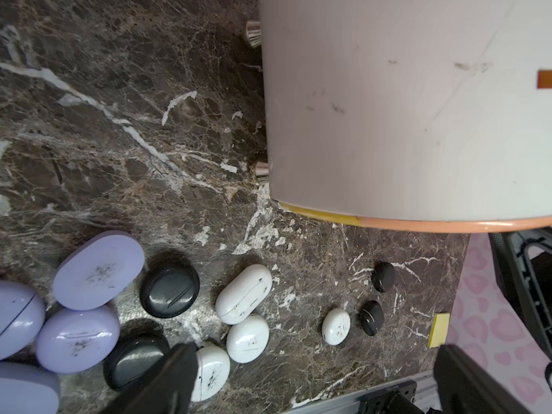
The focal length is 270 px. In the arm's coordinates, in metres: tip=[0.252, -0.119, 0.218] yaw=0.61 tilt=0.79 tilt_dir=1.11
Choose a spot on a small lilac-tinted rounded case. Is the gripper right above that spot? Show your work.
Small lilac-tinted rounded case: pixel (77, 338)
Going straight down, the gripper lands at: (168, 242)
Gap right in the picture ≈ -0.069 m
Gap up in the picture ≈ -0.053 m
Picture right, in the arm's axes = (cos(yaw), sin(yaw)) = (cos(0.61), sin(0.61)) = (0.820, 0.573)
Picture up, in the arm's axes = (-sin(yaw), cos(yaw)) = (-0.573, 0.820)
Move = gap right · picture right + gap up · picture up = -0.069 · (0.820, 0.573) + (-0.053) · (-0.573, 0.820) = (-0.026, -0.083) m
New position = tip + move = (0.252, -0.119) + (-0.026, -0.083) = (0.226, -0.202) m
Distance to move = √((-0.026)² + (-0.083)²) = 0.087 m
Lined up (within 0.02 m)? 0.087 ≥ 0.02, so no
